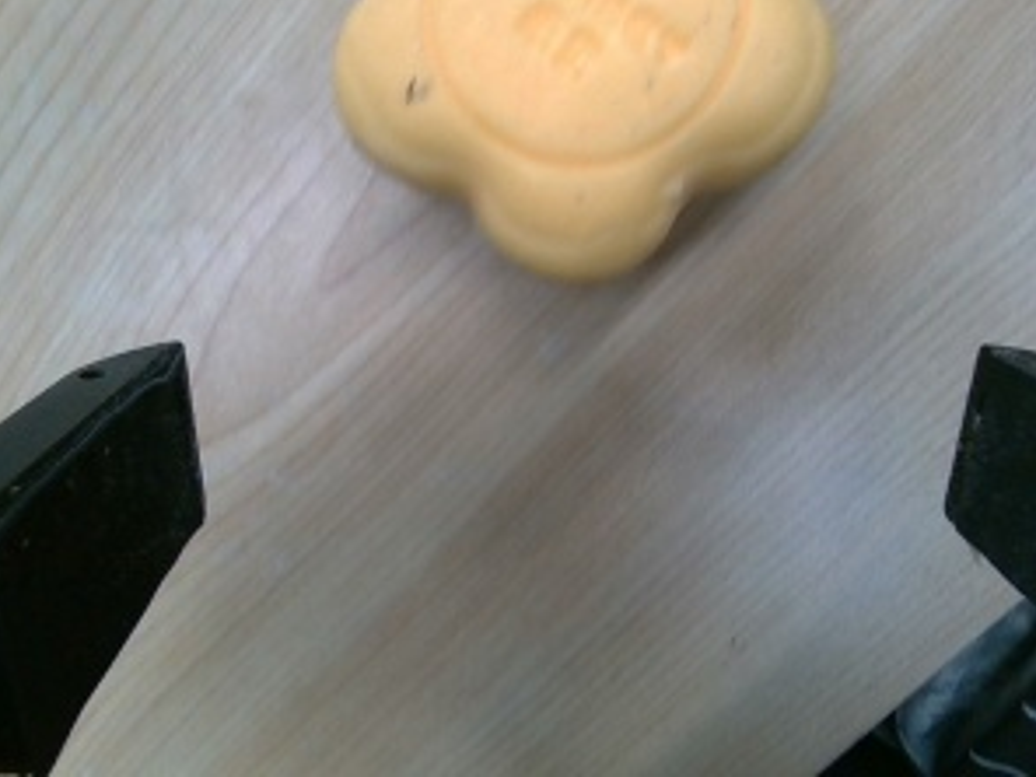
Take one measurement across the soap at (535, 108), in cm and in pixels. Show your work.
Physical size ≈ 6.1 cm
Opposite edges: (341, 108), (820, 108)
Apparent size = 820 − 341 = 479 px
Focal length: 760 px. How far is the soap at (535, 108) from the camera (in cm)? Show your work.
Depth = focal length × physical size / apparent size = 760 × 6.1 / 479 = 9.7 cm
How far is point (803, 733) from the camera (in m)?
0.140
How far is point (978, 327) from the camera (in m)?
0.125
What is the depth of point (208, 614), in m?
0.147
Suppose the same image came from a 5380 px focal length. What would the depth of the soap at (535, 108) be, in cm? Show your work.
Depth = focal length × physical size / apparent size = 5380 × 6.1 / 479 = 68.5 cm
